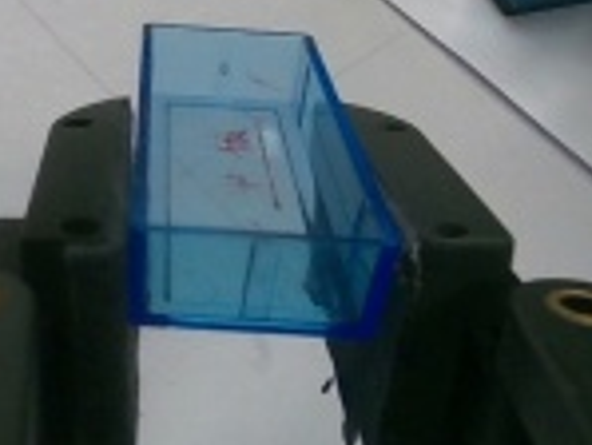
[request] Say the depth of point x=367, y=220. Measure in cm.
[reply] Around 9.5 cm
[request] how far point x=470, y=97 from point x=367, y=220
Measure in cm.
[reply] Around 18.1 cm
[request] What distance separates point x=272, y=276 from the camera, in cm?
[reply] Around 9.1 cm
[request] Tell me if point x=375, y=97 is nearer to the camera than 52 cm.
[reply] Yes
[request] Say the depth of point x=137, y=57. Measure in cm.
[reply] Around 24.0 cm
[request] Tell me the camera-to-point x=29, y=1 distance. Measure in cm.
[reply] Around 24.0 cm
